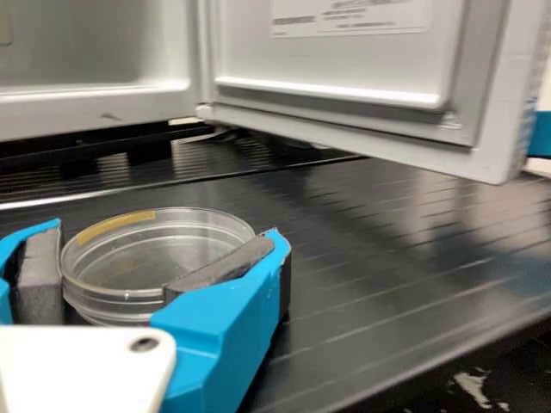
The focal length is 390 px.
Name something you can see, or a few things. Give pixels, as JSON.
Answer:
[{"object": "petri dish", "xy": [155, 258]}]

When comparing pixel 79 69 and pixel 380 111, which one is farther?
pixel 79 69

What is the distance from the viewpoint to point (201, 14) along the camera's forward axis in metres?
0.427

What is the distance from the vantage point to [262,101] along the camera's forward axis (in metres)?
0.385

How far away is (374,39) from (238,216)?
6.22 inches

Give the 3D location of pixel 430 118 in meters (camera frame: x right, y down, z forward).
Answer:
(0.102, -0.055, 0.250)

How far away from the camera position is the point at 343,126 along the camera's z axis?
311mm

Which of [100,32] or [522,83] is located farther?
[100,32]

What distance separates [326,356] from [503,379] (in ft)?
0.960

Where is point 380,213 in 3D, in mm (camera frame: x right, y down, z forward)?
(82, 8, 293)

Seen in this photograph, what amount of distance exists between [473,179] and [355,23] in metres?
0.136

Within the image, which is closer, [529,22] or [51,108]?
[529,22]

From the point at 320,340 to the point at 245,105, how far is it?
0.296m

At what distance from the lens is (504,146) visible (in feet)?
0.727

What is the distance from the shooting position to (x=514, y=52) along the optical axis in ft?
0.680

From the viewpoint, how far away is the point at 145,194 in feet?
1.081

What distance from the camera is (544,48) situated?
0.676 ft

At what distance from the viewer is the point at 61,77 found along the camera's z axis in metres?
0.605
